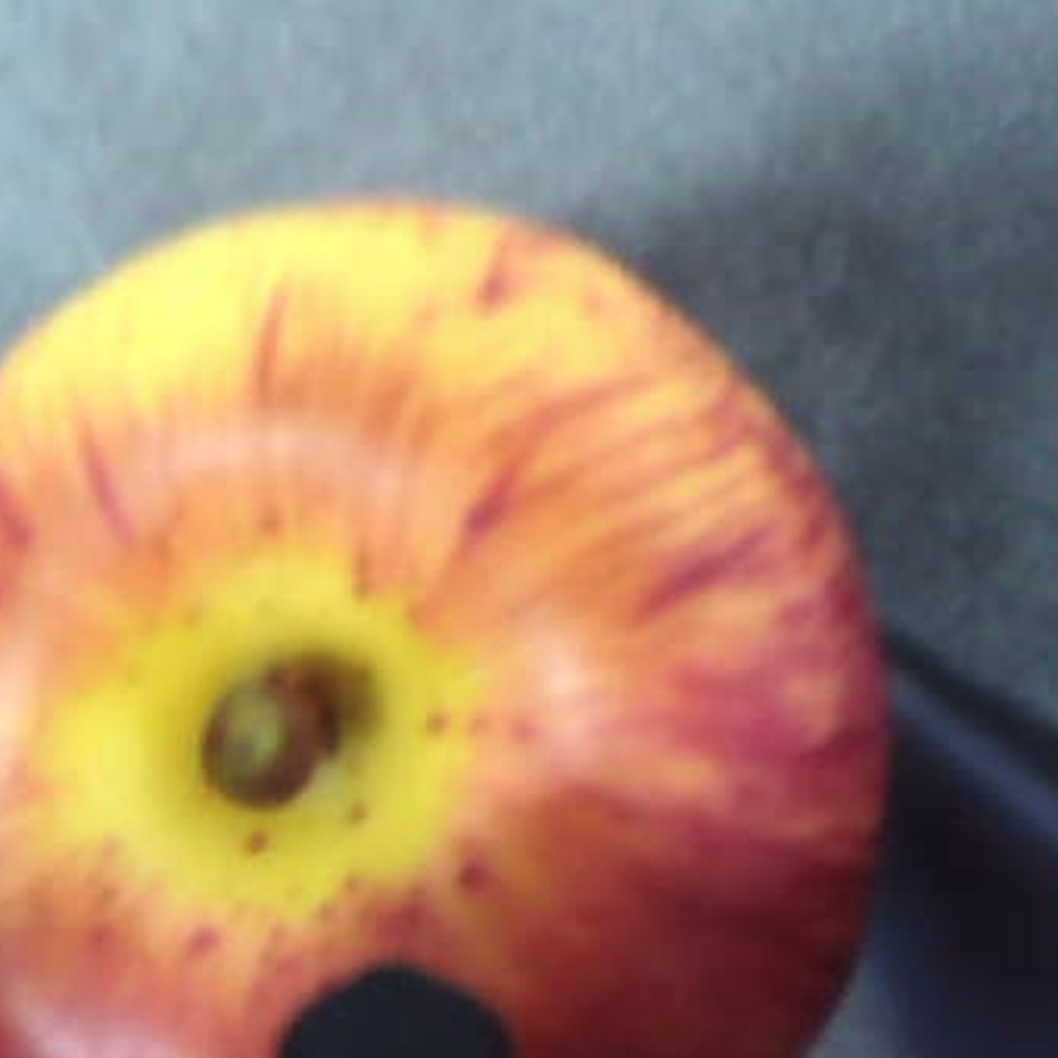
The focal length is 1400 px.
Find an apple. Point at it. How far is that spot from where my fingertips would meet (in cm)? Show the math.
Where the fingertips would meet: at (375, 611), depth ≈ 13.4 cm
Apple: at (362, 595), depth ≈ 7.6 cm
Ahead = object depth - fingertip depth = 7.6 - 13.4 = -5.8 cm
Right of the fingertips ≈ -0.1 cm
Down from the fingertips ≈ -1.2 cm
Distance = √(ahead² + right² + down²) = √((-5.8)² + (-0.1)² + (-1.2)²) = 5.9 cm
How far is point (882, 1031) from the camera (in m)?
0.130
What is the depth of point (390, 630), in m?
0.076
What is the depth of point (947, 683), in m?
0.110
